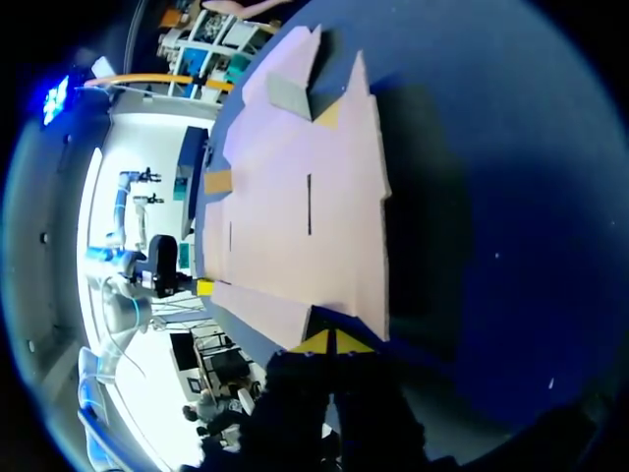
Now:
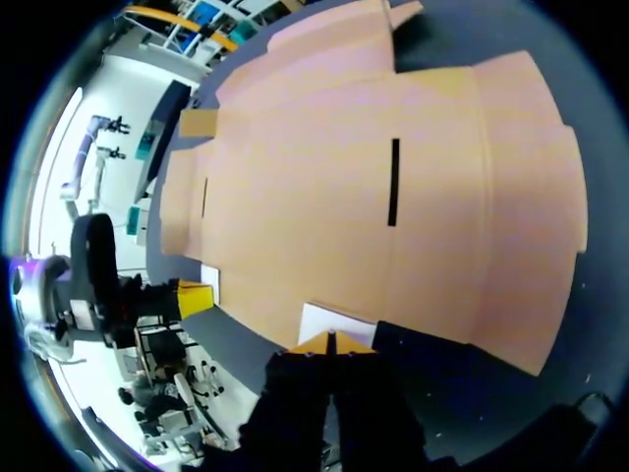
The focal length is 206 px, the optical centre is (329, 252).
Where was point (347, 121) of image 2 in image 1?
[288, 169]
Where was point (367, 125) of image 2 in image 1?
[297, 170]
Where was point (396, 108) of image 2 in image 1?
[311, 149]
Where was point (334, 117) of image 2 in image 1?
[282, 167]
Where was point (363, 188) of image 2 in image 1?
[297, 219]
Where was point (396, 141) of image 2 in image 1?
[309, 176]
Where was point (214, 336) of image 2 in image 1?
[246, 336]
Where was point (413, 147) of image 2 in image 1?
[319, 180]
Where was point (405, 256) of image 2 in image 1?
[319, 262]
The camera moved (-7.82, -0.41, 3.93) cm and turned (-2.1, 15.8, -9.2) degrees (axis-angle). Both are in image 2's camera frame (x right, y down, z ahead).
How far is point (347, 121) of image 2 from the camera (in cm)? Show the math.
Match in image 1: (288, 169)
Lens distortion: too large to triangulate
Depth ≈ 11.1 cm
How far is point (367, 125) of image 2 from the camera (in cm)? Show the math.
Match in image 1: (297, 170)
Lens distortion: too large to triangulate
Depth ≈ 10.4 cm
